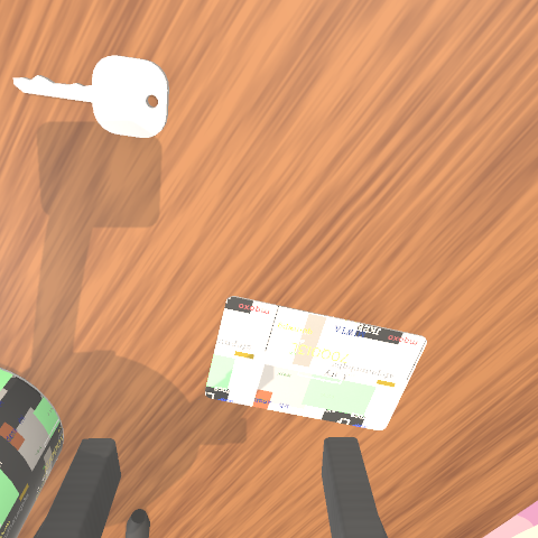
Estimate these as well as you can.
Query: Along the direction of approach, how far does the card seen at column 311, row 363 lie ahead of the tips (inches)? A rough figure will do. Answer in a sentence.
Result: The approach-axis offset between the TCP and the card seen at column 311, row 363 is 3 inches.
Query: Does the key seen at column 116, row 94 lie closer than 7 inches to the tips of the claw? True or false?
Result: true
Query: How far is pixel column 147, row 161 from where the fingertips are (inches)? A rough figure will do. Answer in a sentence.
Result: Pixel column 147, row 161 is located 4 inches from the end effector's fingertips.
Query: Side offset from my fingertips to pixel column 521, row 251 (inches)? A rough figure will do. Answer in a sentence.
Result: The side offset from the fingertips to pixel column 521, row 251 works out to 4 inches to the right.
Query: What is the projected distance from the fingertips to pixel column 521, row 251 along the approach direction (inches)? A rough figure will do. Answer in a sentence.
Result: The remaining forward travel before the fingers are even with pixel column 521, row 251 is 3 inches.
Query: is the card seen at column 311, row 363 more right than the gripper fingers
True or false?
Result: true
